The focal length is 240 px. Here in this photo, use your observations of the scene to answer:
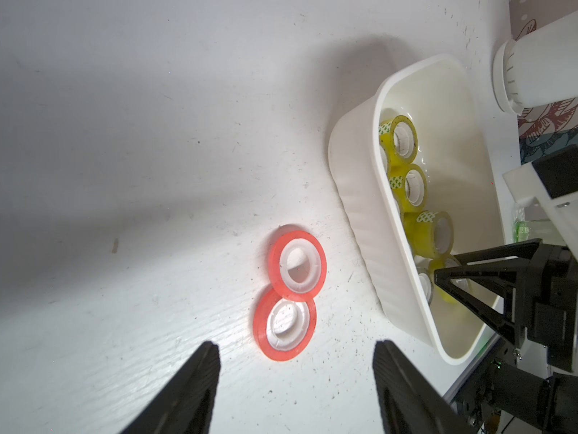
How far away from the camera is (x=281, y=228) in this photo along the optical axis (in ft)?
0.64

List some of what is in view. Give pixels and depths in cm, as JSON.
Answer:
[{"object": "red tape rolls", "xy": [299, 268], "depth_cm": 20.1}]

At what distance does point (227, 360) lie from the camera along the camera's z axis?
0.17 m

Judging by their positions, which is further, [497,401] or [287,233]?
[497,401]

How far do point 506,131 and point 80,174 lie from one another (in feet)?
2.00

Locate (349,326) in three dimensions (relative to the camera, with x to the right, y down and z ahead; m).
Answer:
(0.059, 0.099, 0.234)

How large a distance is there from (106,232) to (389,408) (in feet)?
0.51

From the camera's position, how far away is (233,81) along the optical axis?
0.17 meters

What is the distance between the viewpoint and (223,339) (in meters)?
0.17

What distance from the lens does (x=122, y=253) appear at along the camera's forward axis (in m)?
0.14

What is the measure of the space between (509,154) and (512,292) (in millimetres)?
380

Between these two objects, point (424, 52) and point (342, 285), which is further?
point (424, 52)

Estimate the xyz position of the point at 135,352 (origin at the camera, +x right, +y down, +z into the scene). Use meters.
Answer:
(-0.090, 0.074, 0.148)

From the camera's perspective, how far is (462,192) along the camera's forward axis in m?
0.26

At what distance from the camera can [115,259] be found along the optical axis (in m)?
0.14

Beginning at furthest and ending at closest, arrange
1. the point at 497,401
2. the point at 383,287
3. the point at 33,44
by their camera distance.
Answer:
the point at 497,401 → the point at 383,287 → the point at 33,44

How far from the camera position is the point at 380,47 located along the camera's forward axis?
0.26 metres

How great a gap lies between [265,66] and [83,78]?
11.4 cm
